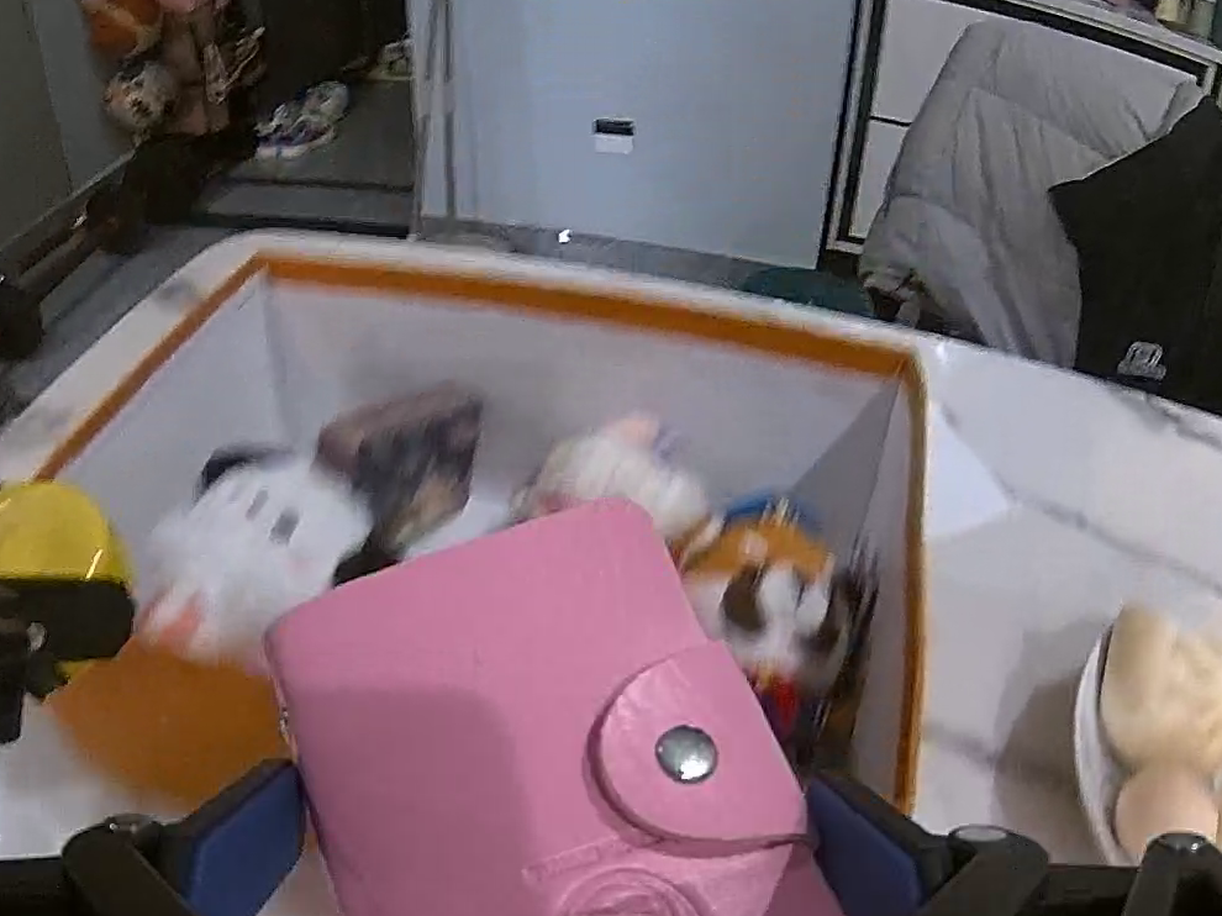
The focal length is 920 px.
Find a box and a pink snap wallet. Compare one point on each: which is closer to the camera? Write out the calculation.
Box: at (588, 315), depth: about 35.3 cm
Pink snap wallet: at (538, 728), depth: about 11.2 cm
Comparison: 11.2 < 35.3
Closer to the camera: pink snap wallet
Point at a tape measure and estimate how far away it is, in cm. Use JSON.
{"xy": [45, 531], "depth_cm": 18.3}
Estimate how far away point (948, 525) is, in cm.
43.5
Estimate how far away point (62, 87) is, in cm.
201.2
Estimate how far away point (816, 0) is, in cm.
150.6
